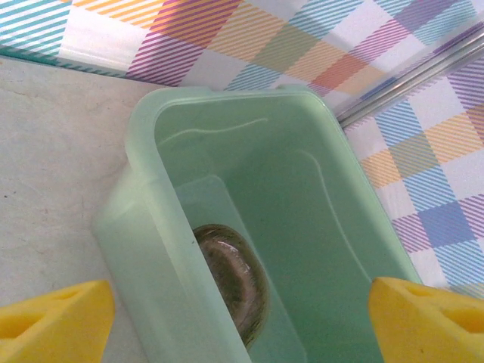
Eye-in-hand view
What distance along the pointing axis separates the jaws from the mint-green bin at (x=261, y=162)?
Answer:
0.302 m.
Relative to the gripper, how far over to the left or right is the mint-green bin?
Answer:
0.032 m to the right.
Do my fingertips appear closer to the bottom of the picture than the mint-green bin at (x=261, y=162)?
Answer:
Yes.
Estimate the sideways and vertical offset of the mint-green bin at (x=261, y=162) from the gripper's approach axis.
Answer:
0.032 m to the right, then 0.079 m down.
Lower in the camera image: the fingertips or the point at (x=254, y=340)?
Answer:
The point at (x=254, y=340).
